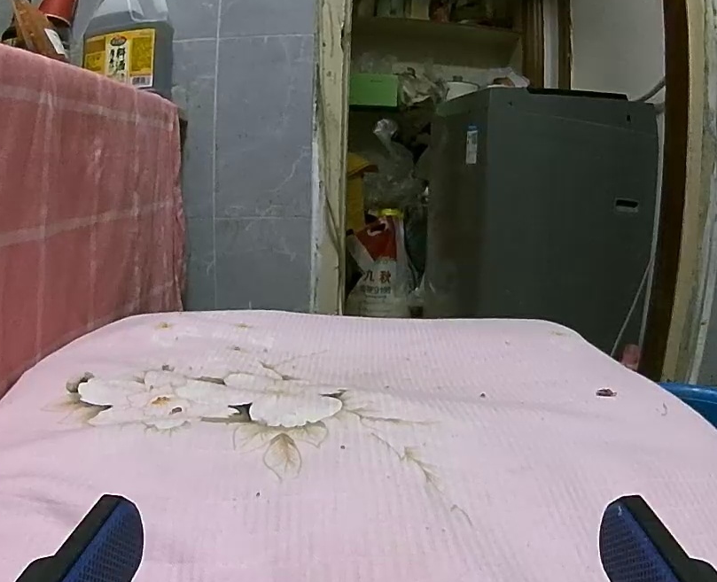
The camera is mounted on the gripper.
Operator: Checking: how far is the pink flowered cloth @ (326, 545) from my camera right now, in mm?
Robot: 184 millimetres
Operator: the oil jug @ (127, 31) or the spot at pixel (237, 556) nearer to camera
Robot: the spot at pixel (237, 556)
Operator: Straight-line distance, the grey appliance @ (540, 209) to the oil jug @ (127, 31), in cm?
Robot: 97.0 centimetres
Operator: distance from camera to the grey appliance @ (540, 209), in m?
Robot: 1.246 metres
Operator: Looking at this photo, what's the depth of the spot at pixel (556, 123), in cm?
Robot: 120.7 centimetres
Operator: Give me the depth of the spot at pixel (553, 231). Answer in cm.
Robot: 126.0 centimetres
